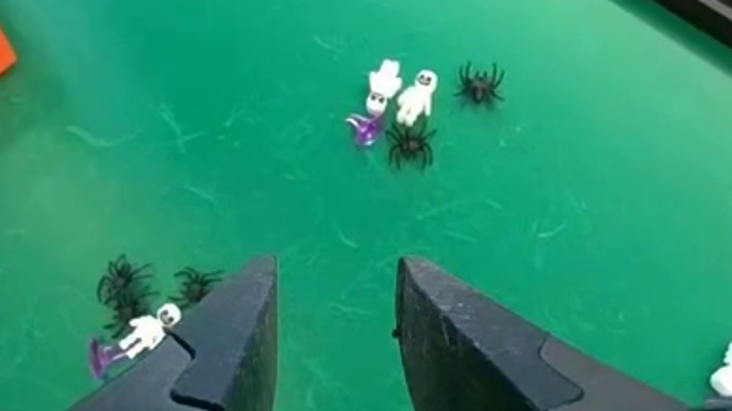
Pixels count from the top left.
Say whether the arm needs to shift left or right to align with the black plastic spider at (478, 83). It's right for the black plastic spider at (478, 83).
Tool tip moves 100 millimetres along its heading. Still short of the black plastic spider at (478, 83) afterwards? yes
